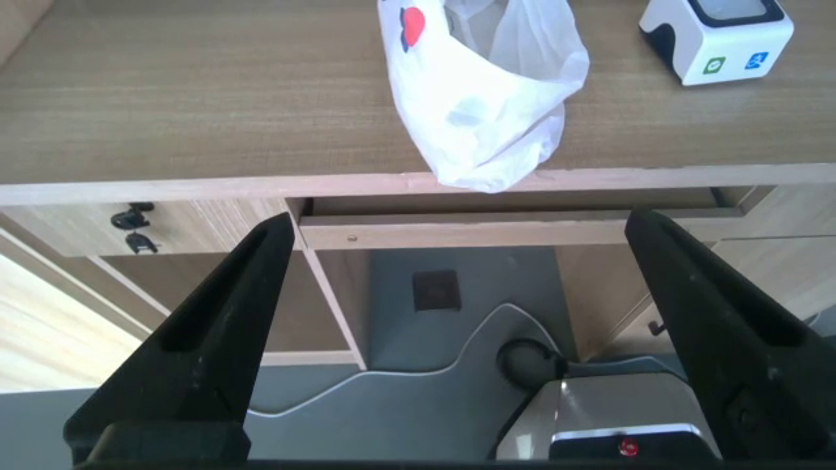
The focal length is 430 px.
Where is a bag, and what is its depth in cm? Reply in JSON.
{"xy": [498, 92], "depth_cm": 28.7}
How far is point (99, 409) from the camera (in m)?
0.07
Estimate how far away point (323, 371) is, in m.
0.99
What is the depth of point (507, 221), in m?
0.48
